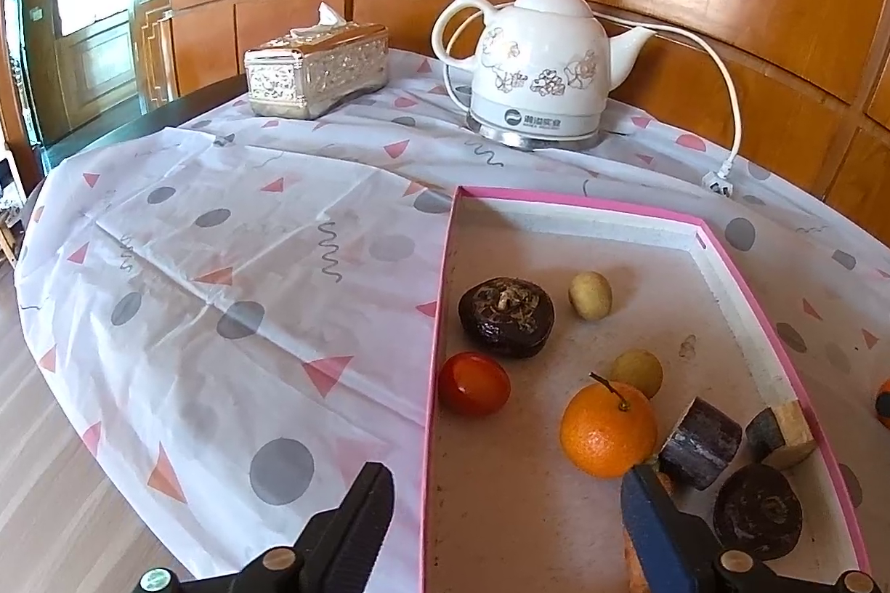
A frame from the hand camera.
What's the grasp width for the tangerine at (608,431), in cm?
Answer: Approximately 3.9 cm.
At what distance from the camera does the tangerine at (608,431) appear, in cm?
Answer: Roughly 16.7 cm.
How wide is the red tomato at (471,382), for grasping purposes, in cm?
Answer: It measures about 3.1 cm.
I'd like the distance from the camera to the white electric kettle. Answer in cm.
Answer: That's 36.0 cm.
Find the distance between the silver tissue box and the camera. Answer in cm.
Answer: Close to 39.5 cm.
